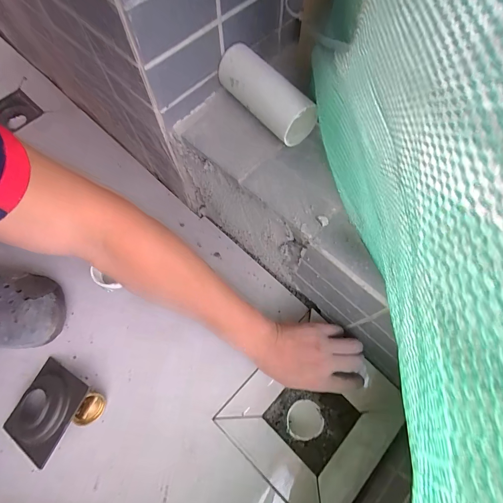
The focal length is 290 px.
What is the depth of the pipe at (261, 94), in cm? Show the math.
Edge pixels: (224, 53), (309, 133)
Real size ≈ 13.4 cm
Size in pixels = √((309 − 224)² + (133 − 53)²) = 117 px
Depth = focal length × real size / size in pixels = 290 × 13.4 / 117 = 33.2 cm
